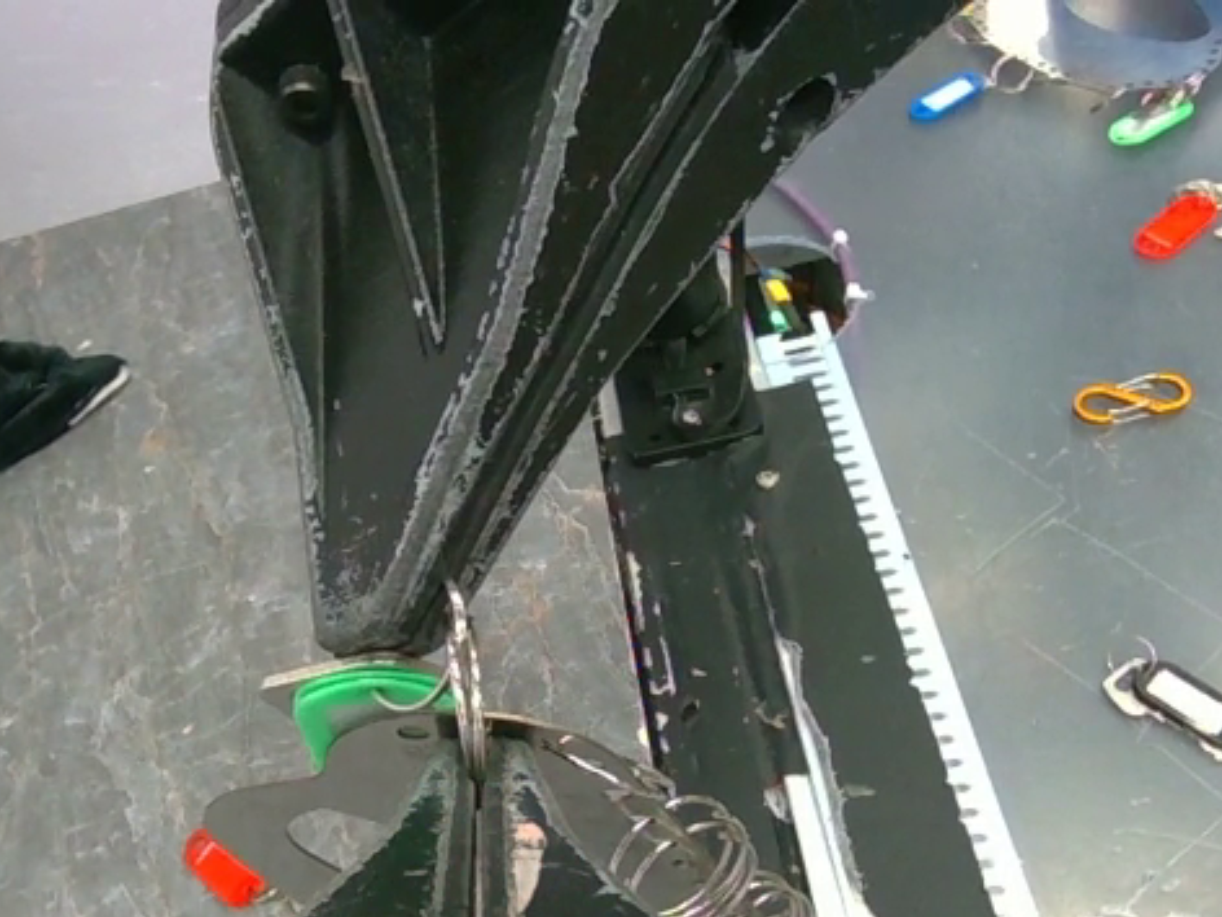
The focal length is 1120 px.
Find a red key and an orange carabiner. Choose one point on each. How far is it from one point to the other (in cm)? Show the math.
Red key: at (1181, 221), depth ≈ 57.8 cm
Orange carabiner: at (1150, 395), depth ≈ 52.8 cm
Offset across the image ≈ 11.2 cm
Depth offset = 57.8 − 52.8 = 5.0 cm
Distance = √(offset across the image² + depth offset²) = √(11.2² + 5.0²) = 12.3 cm
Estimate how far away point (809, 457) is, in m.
0.556
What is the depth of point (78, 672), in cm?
59.6
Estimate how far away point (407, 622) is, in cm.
13.2
